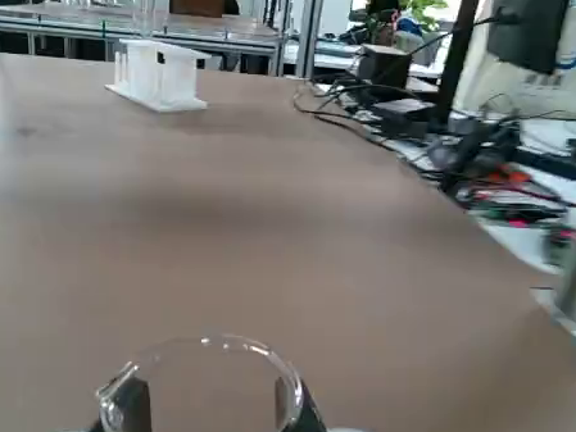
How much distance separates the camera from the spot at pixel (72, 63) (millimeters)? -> 1221 millimeters
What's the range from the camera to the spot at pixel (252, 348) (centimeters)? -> 21.4 centimeters
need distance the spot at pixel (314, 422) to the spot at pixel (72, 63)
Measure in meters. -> 1.306 meters
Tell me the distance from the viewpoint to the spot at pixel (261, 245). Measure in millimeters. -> 418 millimeters
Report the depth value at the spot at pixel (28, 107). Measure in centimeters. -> 75.8 centimeters
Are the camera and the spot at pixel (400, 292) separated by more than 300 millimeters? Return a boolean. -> true
